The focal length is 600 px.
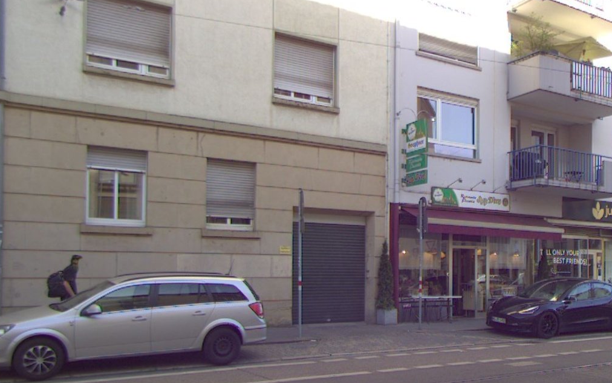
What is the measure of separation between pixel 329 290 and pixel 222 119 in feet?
16.3

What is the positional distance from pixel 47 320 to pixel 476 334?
338 inches

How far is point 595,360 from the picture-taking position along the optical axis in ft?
28.7

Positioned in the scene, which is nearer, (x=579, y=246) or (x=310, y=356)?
(x=310, y=356)

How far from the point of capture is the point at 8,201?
13079mm

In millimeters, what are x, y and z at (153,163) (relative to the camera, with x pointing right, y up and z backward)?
(-3310, 563, -14242)

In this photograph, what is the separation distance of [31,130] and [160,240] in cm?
322

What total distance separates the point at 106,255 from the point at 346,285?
602 cm

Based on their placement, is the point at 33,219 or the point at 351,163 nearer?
the point at 33,219

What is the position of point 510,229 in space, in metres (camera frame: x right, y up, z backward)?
(6.14, -1.04, -17.30)

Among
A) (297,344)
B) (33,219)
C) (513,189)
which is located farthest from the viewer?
(513,189)

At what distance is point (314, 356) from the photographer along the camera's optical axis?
10.8m

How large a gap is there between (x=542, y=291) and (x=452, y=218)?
10.4 ft

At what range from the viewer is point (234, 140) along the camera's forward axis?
1502cm

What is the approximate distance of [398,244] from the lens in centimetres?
1735

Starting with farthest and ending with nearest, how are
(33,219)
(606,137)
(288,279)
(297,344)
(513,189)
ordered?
(606,137) > (513,189) > (288,279) > (33,219) > (297,344)

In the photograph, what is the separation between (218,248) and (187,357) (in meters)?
4.25

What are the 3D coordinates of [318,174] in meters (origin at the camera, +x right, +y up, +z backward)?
(0.35, 0.42, -15.82)

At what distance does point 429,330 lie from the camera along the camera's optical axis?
13896 mm

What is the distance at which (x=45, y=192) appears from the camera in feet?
43.8

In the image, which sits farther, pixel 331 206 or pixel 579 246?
pixel 579 246

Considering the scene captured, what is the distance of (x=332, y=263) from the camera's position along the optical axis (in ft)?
53.1

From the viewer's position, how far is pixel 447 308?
17.6 m
